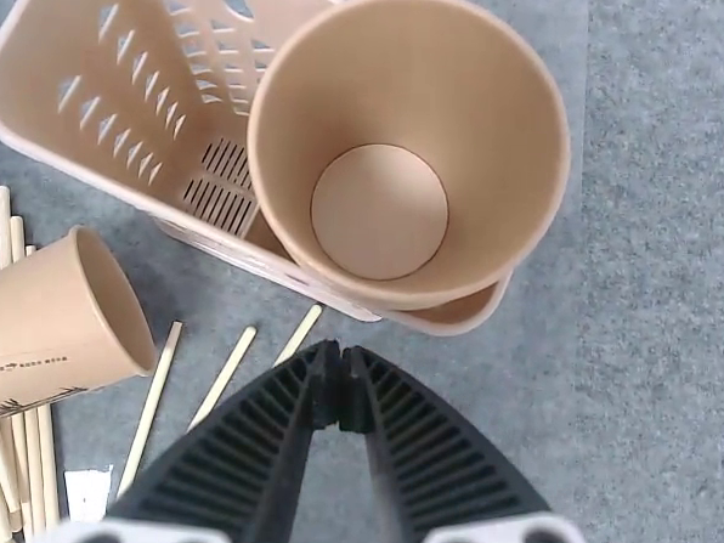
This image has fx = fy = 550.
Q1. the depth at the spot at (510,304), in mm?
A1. 318 mm

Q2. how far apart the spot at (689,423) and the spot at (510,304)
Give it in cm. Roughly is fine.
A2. 13 cm

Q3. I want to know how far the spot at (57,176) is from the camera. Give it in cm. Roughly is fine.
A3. 30 cm

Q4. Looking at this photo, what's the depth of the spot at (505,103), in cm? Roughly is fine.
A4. 14 cm

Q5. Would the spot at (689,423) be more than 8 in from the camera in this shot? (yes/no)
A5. yes

